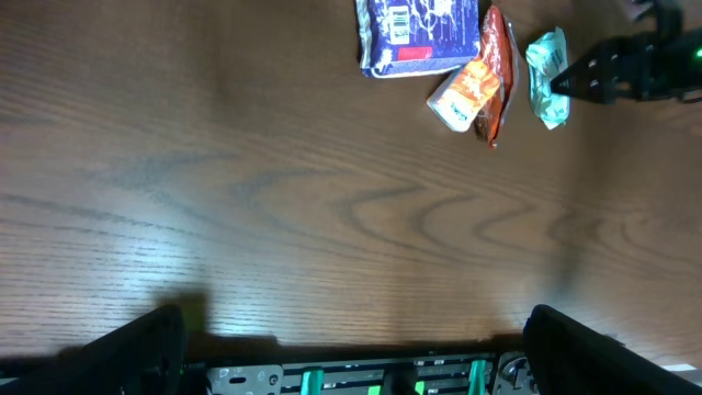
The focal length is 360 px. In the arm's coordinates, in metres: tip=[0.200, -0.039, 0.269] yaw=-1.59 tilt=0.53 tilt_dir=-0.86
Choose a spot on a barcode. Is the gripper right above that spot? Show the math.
Barcode: pixel (400, 21)
Spot straight below the gripper: (237, 202)
Gap right in the image ≈ 0.148 m
Gap up in the image ≈ 0.174 m
Image right, in the arm's axes = (cos(yaw), sin(yaw)) = (cos(-1.59), sin(-1.59)) = (-0.019, -1.000)
Image up, in the arm's axes = (-sin(yaw), cos(yaw)) = (1.000, -0.019)
Move = gap right × image right + gap up × image up = 0.148 × (-0.019, -1.000) + 0.174 × (1.000, -0.019) = (0.171, -0.151) m
New position = tip + move = (0.200, -0.039) + (0.171, -0.151) = (0.371, -0.190) m
Distance to move = √(0.171² + (-0.151)²) = 0.228 m
Lined up (within 0.02 m)? 0.228 ≥ 0.02, so no
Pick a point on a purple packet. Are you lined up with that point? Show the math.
Purple packet: pixel (420, 33)
Spot straight below the gripper: (237, 202)
Gap right in the image ≈ 0.170 m
Gap up in the image ≈ 0.165 m
Image right, in the arm's axes = (cos(yaw), sin(yaw)) = (cos(-1.59), sin(-1.59)) = (-0.019, -1.000)
Image up, in the arm's axes = (-sin(yaw), cos(yaw)) = (1.000, -0.019)
Move = gap right × image right + gap up × image up = 0.170 × (-0.019, -1.000) + 0.165 × (1.000, -0.019) = (0.162, -0.173) m
New position = tip + move = (0.200, -0.039) + (0.162, -0.173) = (0.362, -0.212) m
Distance to move = √(0.162² + (-0.173)²) = 0.237 m
Lined up (within 0.02 m)? 0.237 ≥ 0.02, so no
